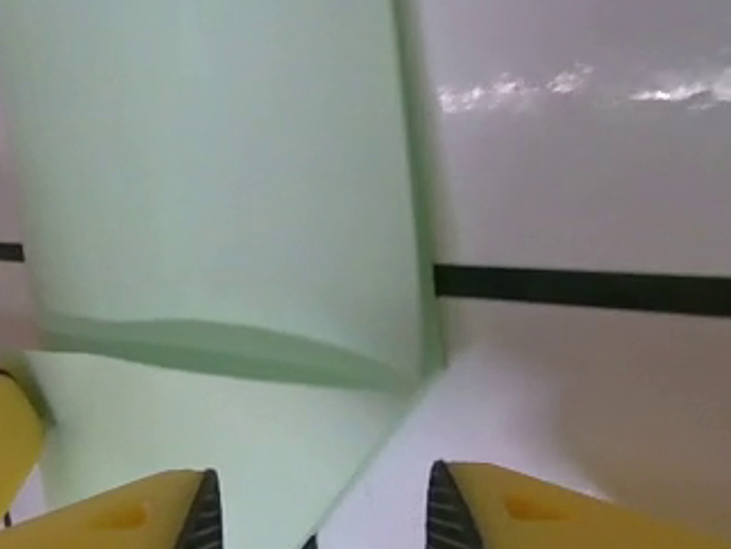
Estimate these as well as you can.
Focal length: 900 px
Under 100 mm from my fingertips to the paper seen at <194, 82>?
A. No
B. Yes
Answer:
B
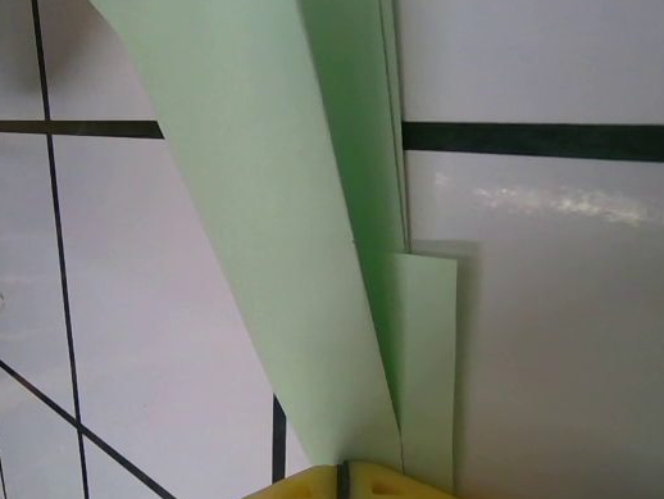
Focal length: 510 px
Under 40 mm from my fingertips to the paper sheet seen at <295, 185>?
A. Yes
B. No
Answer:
B
